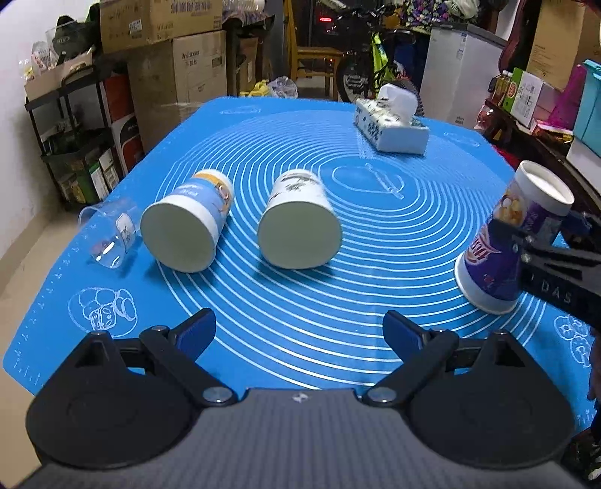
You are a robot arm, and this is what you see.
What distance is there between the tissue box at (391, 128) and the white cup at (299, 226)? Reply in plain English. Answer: Straight-line distance, the tissue box at (391, 128) to the white cup at (299, 226): 27.5 centimeters.
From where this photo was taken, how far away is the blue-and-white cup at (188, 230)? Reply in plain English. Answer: The estimated depth of the blue-and-white cup at (188, 230) from the camera is 20.3 centimeters.
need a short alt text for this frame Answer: Gripper over a blue mat with paper cups
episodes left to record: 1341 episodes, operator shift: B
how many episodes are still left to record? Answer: There are 1341 episodes left to record.
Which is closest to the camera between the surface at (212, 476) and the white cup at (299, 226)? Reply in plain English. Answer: Between the surface at (212, 476) and the white cup at (299, 226), the lens is nearest to the surface at (212, 476).
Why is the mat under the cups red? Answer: It isn't red; the mat is blue with white printed lines.
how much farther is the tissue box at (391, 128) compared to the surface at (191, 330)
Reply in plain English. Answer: The tissue box at (391, 128) is more remote from the camera than the surface at (191, 330) by 27.9 centimeters.
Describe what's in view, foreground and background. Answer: A black gripper reaches over a blue mat printed with white concentric arcs, with several paper cups, a clear plastic cup and a tissue box on it. Two of the paper cups and the clear cup lie on their sides, and a second black robot arm comes in from the right next to a purple and white cup. Behind the table is a cluttered room with cardboard boxes, a black shelf and a bicycle.
